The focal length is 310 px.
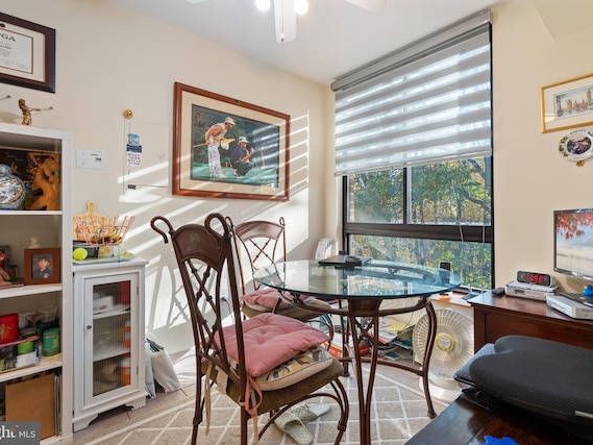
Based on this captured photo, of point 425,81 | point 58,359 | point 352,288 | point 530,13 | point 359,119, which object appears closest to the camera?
point 352,288

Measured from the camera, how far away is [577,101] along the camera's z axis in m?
1.76

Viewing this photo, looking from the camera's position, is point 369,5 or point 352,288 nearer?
point 352,288

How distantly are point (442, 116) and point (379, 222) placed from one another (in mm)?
1065

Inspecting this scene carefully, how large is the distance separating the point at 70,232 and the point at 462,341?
7.47ft

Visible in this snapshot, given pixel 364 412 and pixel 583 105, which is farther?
pixel 583 105

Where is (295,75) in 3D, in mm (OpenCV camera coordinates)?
(-7, -1456, 3053)

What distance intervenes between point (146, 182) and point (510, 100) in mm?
2543

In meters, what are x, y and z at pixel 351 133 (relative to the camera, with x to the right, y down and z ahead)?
(0.55, -0.88, 3.06)

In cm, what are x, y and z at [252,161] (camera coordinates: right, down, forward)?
(-39, -55, 275)

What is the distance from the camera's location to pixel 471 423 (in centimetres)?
74

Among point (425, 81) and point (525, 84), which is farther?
point (425, 81)

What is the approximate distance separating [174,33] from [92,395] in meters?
2.41

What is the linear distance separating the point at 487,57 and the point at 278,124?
1712 mm

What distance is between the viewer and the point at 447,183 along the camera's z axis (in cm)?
249

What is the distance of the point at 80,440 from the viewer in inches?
60.2

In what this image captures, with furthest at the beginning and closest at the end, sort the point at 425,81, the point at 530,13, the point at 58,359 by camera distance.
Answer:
the point at 425,81, the point at 530,13, the point at 58,359

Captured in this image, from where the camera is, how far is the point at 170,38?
7.52 ft

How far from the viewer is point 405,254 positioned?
2.76 metres

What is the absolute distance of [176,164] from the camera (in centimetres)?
231

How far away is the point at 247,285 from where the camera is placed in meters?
2.74

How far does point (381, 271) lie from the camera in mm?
1683

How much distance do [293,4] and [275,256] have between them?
1.99 m
